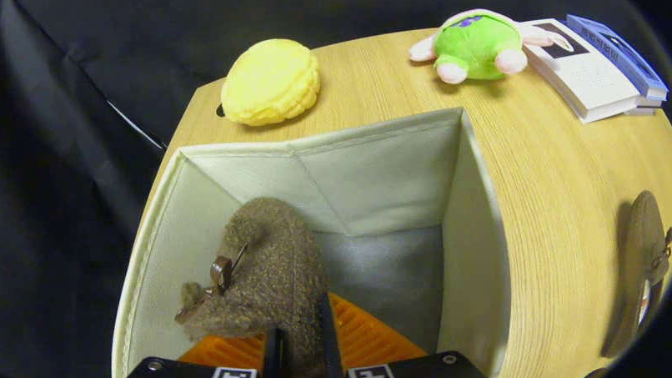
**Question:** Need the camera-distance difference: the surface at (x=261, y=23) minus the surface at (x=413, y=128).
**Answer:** ~35.8 centimetres

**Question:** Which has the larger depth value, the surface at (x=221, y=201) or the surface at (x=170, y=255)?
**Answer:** the surface at (x=221, y=201)

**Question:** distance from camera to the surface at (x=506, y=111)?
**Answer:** ~30.4 centimetres

